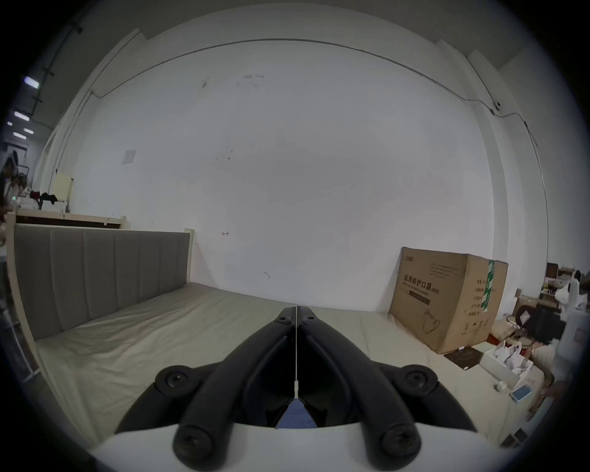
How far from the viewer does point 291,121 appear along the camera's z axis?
112.7 centimetres

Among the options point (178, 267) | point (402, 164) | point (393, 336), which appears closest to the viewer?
point (393, 336)

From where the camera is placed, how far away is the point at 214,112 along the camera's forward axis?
3.729 feet

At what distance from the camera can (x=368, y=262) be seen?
1118mm

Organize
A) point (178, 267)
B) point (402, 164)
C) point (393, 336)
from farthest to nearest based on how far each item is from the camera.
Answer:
point (402, 164) → point (178, 267) → point (393, 336)

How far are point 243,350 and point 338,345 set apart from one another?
0.042 m

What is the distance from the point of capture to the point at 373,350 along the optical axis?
607 millimetres

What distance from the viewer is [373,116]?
3.666ft

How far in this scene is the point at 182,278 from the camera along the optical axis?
3.297 feet

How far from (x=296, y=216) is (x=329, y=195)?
10.43 inches

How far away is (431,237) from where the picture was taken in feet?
3.628

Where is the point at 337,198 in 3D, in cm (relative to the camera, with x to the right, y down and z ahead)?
(27.9, -25.3, 112.1)

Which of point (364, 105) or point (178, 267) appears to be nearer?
point (178, 267)

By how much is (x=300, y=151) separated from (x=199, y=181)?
0.768 m

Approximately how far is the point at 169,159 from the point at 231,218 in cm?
82.2

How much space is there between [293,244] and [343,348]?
41.66 inches

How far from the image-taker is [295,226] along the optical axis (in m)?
1.122

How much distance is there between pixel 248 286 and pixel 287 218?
0.524 m

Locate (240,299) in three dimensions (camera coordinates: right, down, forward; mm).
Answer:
(-346, 392, 1019)

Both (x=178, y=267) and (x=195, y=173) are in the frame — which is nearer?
(x=178, y=267)

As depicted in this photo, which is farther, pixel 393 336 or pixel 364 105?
pixel 364 105

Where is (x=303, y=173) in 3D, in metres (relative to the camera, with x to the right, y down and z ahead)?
(0.057, -0.426, 1.123)

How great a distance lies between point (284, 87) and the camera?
1.135m
